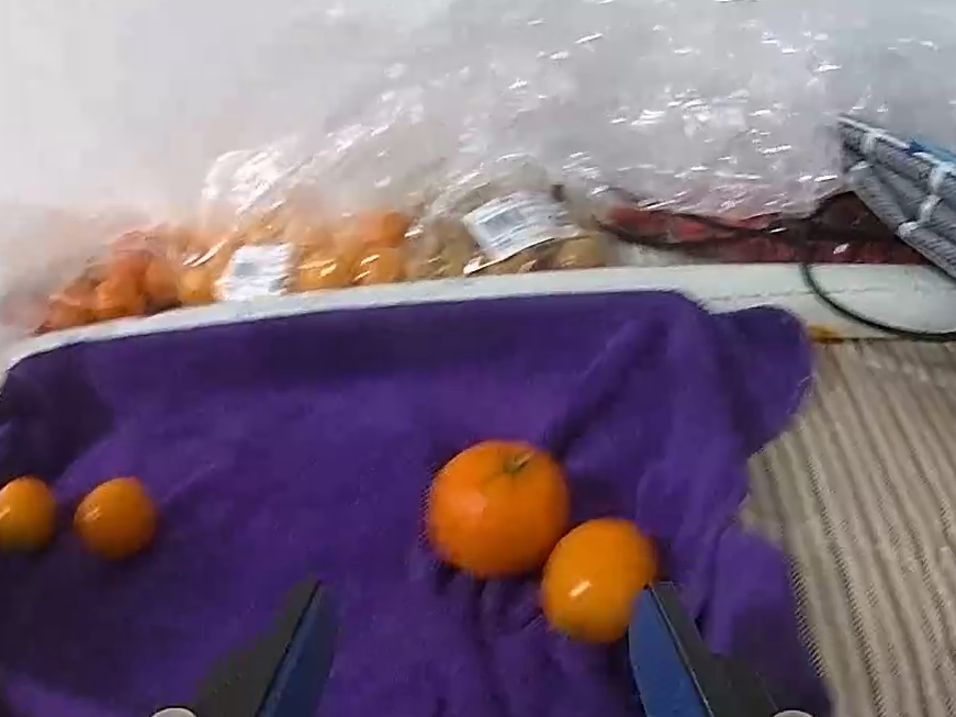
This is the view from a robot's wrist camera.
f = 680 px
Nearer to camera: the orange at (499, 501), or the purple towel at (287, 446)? the orange
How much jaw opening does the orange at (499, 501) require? 1.7 in
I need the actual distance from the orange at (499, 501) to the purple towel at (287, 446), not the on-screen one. 5.0 in
